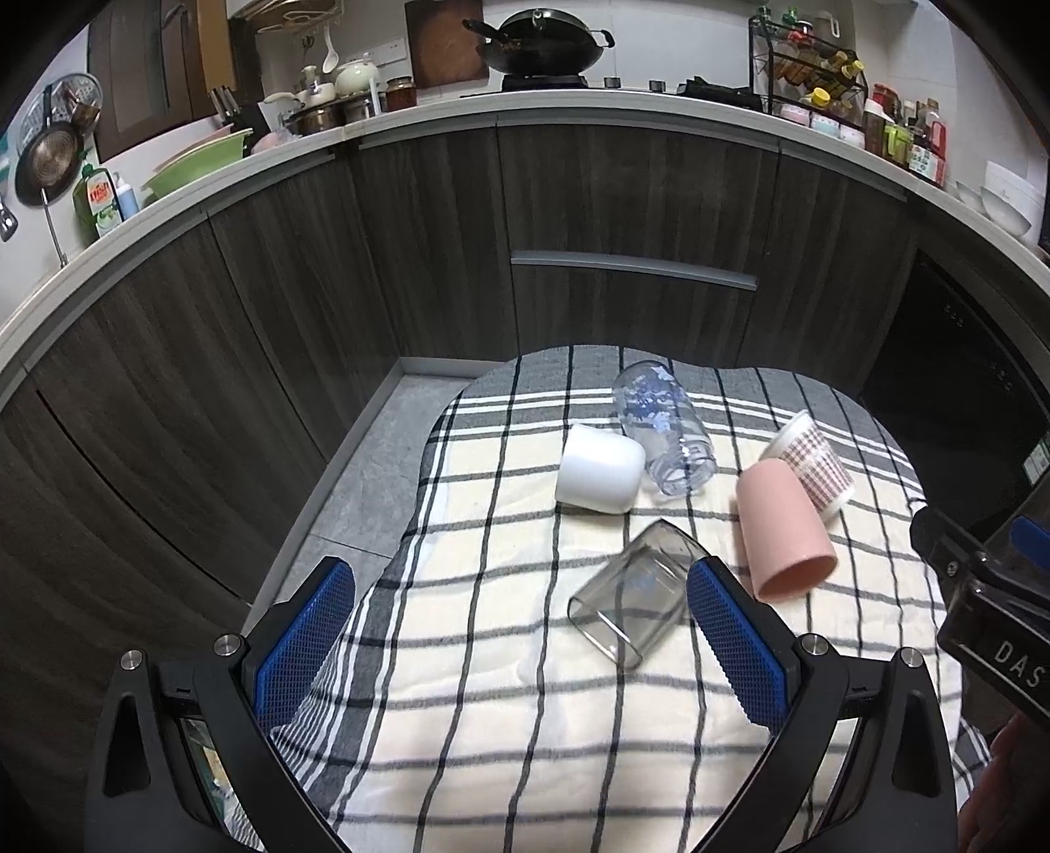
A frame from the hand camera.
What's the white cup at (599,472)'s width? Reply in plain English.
For the white cup at (599,472), the width is 6 cm.
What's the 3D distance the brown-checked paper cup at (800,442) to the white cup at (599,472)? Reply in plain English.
The vector from the brown-checked paper cup at (800,442) to the white cup at (599,472) has a length of 20 cm.
